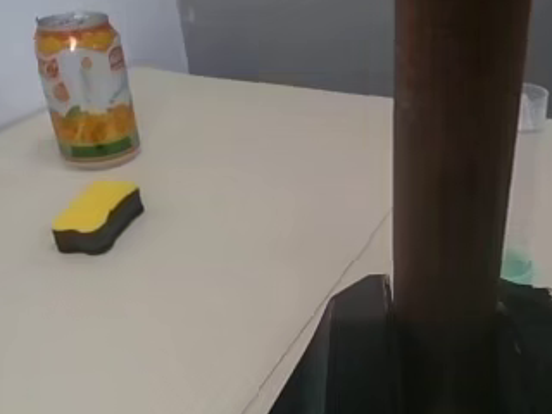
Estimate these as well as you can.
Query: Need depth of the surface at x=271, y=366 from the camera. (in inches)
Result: 13.3 in or so.
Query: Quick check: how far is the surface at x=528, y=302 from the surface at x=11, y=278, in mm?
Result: Around 403 mm.
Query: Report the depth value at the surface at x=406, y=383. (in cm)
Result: 8.0 cm.
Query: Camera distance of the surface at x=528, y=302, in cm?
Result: Somewhere near 8.0 cm.
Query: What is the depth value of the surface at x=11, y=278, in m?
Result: 0.434 m, roughly.
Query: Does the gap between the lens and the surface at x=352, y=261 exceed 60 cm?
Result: no
